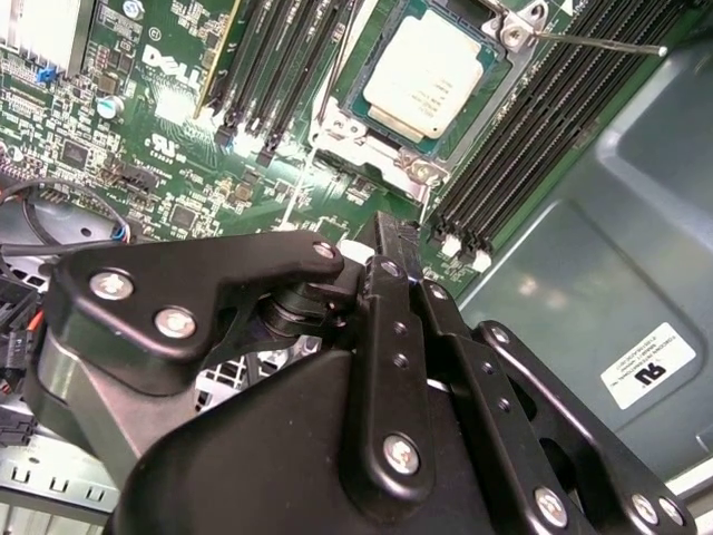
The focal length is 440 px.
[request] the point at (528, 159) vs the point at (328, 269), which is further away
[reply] the point at (528, 159)
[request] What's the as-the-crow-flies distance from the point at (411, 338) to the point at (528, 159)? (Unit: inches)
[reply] 6.3 inches
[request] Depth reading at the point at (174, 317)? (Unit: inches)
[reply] 2.8 inches
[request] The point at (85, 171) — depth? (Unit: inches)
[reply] 8.7 inches
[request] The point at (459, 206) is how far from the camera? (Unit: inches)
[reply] 9.2 inches
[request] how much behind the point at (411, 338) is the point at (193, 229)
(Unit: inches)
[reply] 5.8 inches
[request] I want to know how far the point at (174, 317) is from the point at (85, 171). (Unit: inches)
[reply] 7.7 inches
